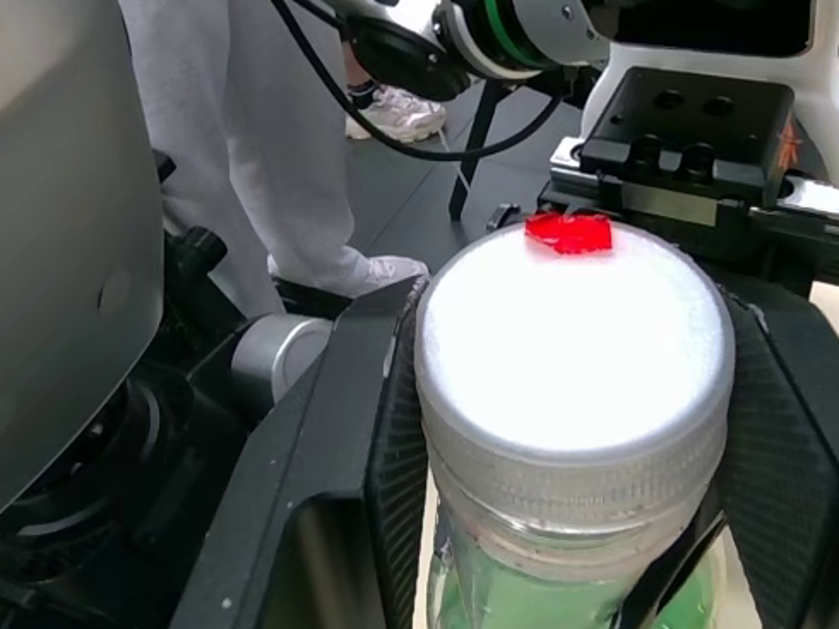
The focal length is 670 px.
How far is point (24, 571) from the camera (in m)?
0.325
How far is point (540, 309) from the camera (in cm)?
8.1
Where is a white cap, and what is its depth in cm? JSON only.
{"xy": [572, 335], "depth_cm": 7.8}
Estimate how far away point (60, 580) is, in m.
0.326
